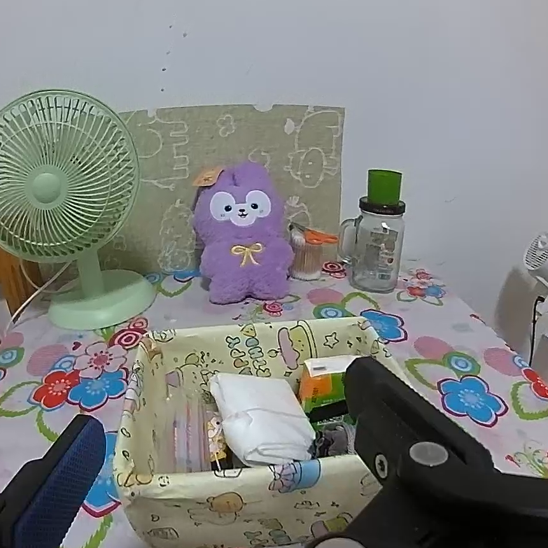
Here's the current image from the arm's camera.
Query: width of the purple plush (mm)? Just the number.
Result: 136
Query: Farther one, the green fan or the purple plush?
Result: purple plush
